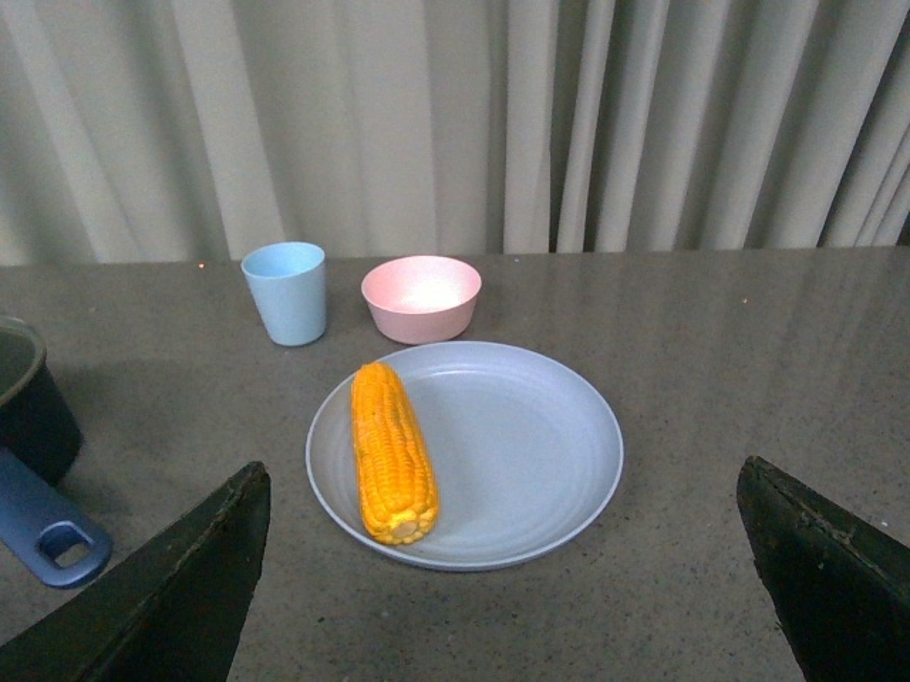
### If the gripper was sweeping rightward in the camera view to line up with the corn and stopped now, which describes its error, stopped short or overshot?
Overshot

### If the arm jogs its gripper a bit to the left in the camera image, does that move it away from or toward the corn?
Toward

